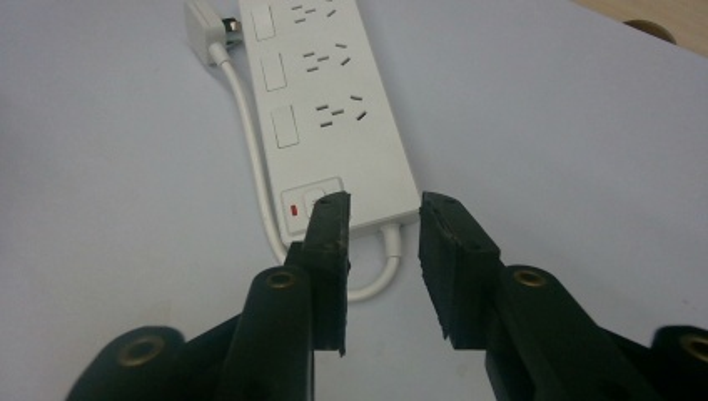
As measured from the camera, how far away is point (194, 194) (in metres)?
0.253

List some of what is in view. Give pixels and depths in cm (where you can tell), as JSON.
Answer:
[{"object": "cable", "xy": [252, 141]}, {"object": "white power strip", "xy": [323, 109], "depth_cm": 23.8}]

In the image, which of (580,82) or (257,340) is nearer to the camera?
(257,340)

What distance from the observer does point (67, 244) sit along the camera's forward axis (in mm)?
250

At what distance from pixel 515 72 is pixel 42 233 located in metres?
0.355

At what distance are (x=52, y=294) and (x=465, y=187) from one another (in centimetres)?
28.3

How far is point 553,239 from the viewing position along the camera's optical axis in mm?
221

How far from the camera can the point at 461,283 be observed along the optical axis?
3.03 inches

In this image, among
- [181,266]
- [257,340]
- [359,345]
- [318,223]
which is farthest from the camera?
[181,266]

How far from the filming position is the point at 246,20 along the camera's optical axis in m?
0.265

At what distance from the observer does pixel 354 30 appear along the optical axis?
0.254m

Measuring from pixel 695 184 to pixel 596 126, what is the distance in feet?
0.215

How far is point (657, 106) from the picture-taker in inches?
9.43

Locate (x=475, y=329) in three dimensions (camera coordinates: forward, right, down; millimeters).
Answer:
(79, 27, 28)

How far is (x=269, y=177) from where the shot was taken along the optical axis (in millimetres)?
225

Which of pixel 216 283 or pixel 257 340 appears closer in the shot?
pixel 257 340

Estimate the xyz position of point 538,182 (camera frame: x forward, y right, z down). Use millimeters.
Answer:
(232, 120, -12)

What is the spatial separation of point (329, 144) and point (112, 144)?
0.565 ft
